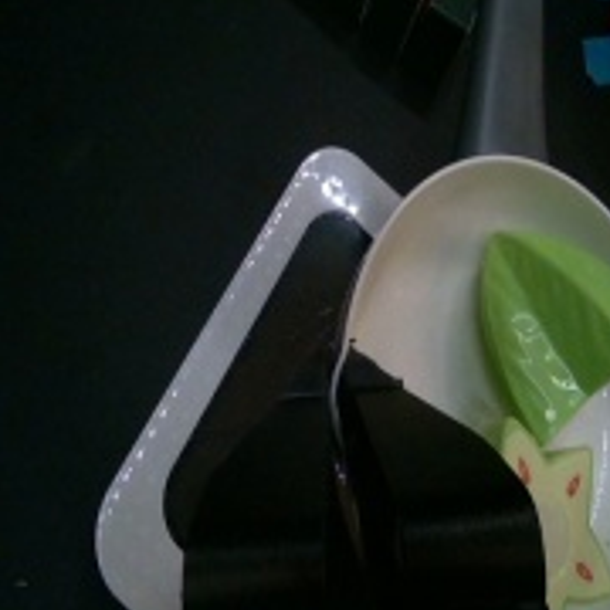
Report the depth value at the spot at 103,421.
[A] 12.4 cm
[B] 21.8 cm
[B]
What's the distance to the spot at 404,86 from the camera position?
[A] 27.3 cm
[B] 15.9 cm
[A]
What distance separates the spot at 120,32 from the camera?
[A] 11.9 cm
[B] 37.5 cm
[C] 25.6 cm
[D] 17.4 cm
[C]
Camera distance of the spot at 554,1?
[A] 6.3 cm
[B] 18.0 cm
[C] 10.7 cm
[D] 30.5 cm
[D]
